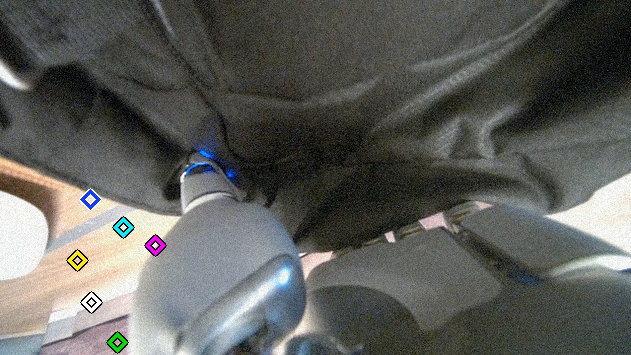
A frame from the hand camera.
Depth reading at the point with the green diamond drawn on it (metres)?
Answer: 0.390
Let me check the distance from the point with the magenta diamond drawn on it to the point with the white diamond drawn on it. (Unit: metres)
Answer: 0.299
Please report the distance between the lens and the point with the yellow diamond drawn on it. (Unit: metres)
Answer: 0.297
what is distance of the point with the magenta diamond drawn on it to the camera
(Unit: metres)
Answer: 0.315
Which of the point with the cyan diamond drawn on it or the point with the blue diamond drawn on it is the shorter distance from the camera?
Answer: point with the blue diamond drawn on it
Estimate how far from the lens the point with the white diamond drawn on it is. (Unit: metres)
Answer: 0.448
